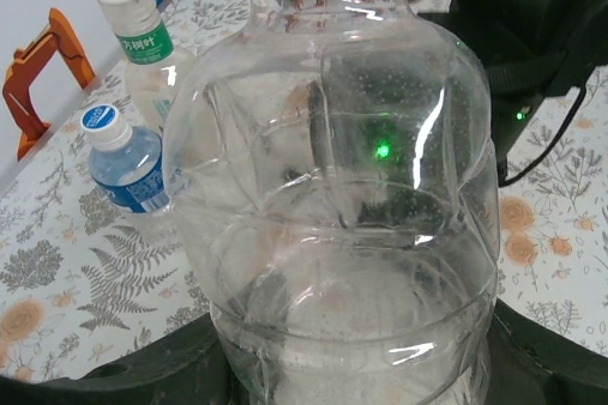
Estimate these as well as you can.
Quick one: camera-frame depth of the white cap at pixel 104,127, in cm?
35.0 centimeters.

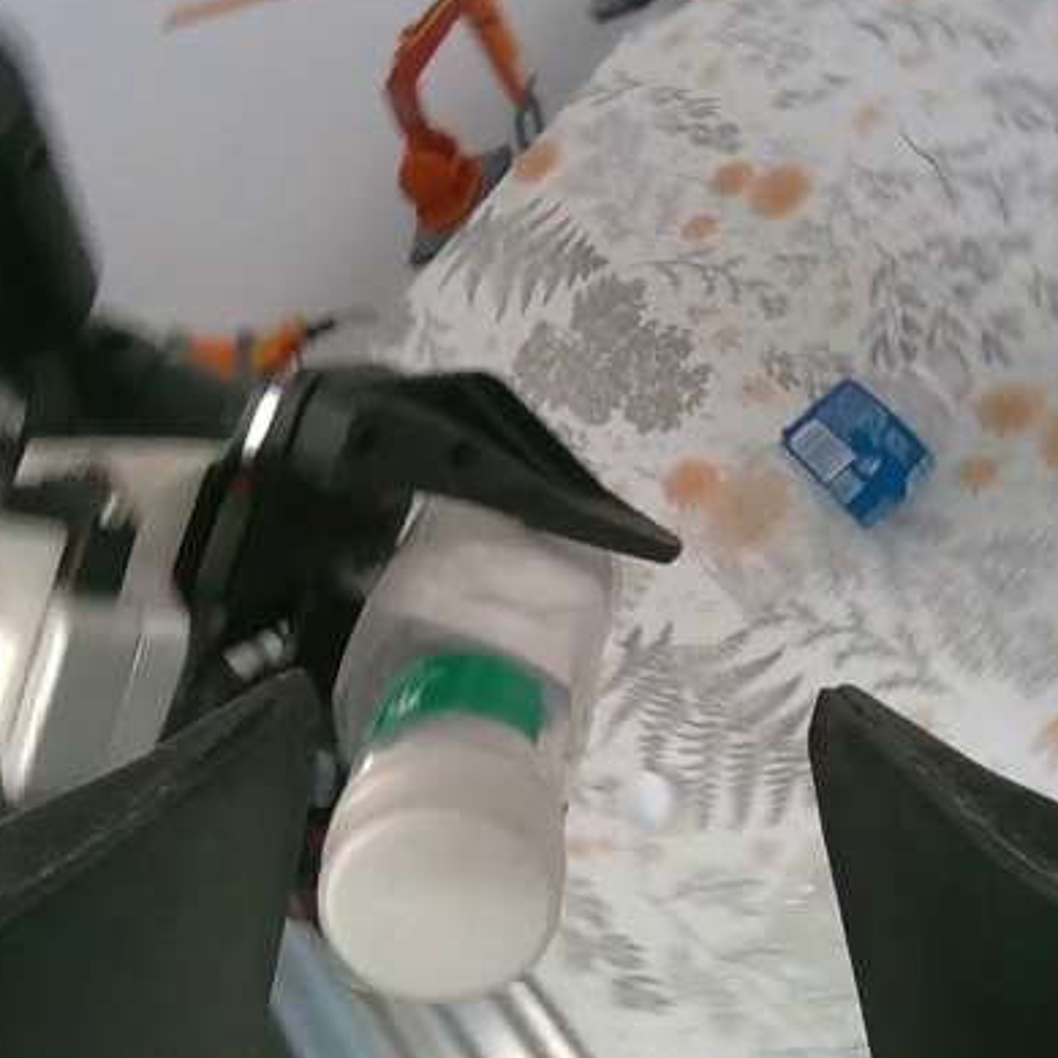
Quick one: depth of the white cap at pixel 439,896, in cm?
16.8 centimeters.

